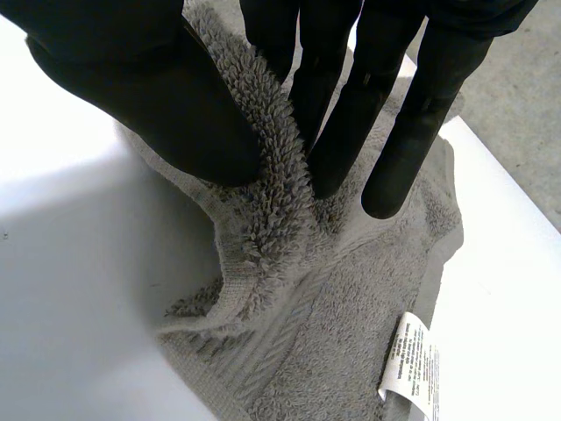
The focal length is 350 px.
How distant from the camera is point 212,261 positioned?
0.488 ft

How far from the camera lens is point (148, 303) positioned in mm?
126

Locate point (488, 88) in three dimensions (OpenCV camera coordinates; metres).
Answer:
(0.344, -0.195, 0.557)

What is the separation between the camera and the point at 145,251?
0.135 metres

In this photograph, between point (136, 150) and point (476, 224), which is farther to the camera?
point (476, 224)

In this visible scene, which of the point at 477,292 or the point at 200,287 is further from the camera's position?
the point at 477,292

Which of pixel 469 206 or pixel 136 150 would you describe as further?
pixel 469 206

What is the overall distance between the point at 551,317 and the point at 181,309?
0.365m

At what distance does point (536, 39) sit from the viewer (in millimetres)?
505

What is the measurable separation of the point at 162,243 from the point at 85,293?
3.4cm

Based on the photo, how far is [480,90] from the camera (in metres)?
0.565

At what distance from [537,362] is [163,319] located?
28.8 centimetres

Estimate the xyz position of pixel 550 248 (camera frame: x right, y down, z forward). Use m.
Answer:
(0.370, 0.056, 0.464)

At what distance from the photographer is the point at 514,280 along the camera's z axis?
1.059 ft

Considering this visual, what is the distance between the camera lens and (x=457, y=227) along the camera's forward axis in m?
0.299

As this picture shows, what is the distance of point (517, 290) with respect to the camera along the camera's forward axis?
0.314m

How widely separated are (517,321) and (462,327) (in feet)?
0.296

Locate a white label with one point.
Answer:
(408,360)

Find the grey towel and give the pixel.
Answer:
(271,220)
